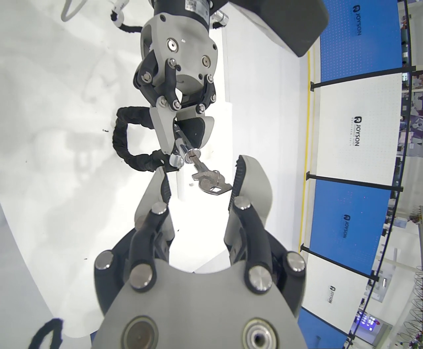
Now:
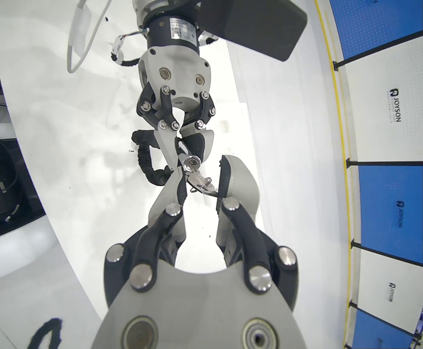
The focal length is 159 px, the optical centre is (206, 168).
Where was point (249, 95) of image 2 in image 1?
[233, 96]
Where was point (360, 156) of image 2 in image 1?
[319, 171]
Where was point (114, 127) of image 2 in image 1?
[92, 100]
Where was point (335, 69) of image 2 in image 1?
[312, 89]
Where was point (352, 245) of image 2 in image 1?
[301, 249]
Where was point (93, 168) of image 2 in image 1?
[58, 143]
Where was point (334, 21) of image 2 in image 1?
[319, 45]
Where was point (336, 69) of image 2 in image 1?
[312, 89]
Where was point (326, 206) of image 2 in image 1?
[284, 211]
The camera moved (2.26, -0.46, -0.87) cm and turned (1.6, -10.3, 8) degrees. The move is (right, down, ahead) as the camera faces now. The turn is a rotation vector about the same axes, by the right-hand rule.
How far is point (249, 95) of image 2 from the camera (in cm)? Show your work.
Match in image 1: (233, 96)
Lens distortion: small
With the camera's turn undone = (233, 96) rotated by (-1.6, 10.3, -8) degrees = (252, 93)
Parallax in x = 252 - 249 = 3 px, too small to triangulate
Depth by eye ≈ 138.3 cm
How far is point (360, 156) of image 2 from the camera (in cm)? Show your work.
Match in image 1: (319, 171)
Lens distortion: too large to triangulate
Depth by eye ≈ 233.1 cm
